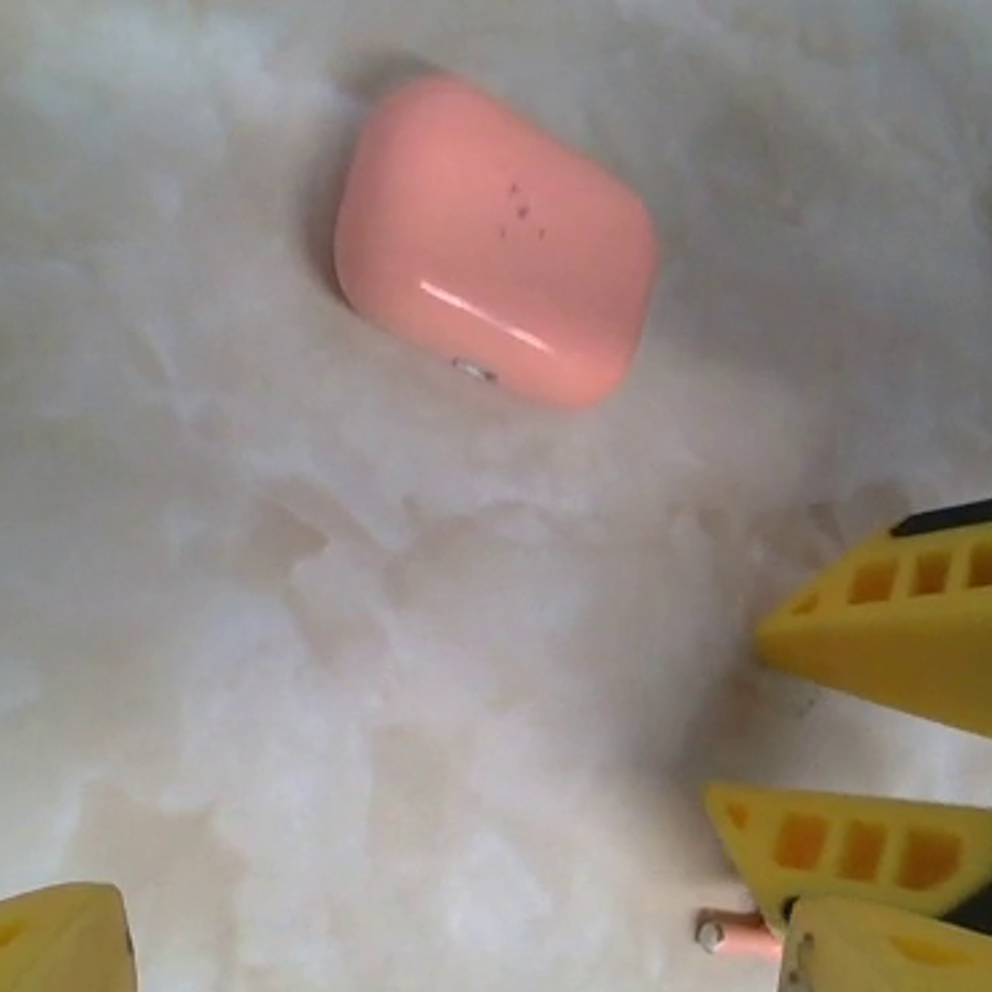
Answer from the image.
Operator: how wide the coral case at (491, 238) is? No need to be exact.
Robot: 58 millimetres
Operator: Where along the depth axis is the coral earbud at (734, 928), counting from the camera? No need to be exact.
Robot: 217 millimetres
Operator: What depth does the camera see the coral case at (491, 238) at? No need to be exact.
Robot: 171 millimetres
